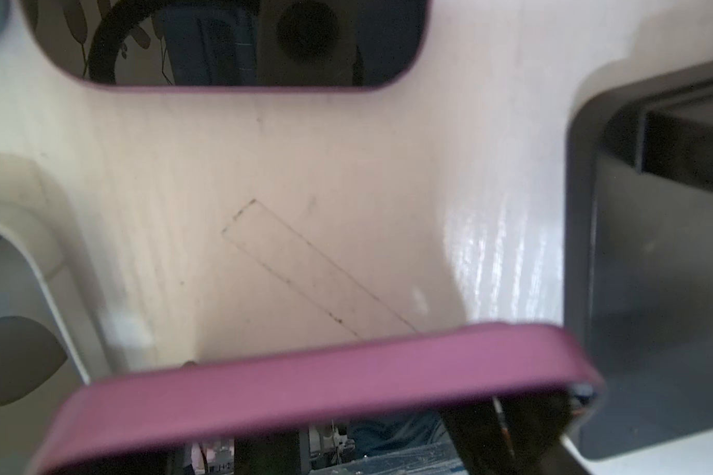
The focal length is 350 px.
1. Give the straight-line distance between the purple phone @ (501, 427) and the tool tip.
4.2 cm
